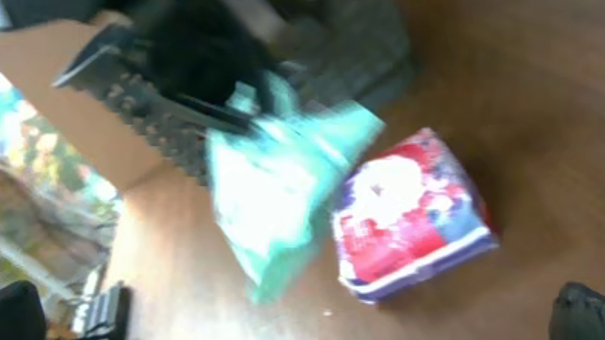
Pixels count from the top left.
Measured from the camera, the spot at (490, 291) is 39.0 cm away.
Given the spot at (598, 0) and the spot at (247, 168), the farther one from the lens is the spot at (598, 0).
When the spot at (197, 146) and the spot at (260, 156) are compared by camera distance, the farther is the spot at (197, 146).
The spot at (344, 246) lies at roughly 43.4 cm from the camera.
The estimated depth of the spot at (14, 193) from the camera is 230.3 cm.
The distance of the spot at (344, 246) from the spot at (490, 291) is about 11.9 cm.
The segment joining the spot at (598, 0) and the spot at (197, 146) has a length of 50.9 cm.
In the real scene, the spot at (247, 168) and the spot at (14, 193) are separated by 245.2 cm, point to point.
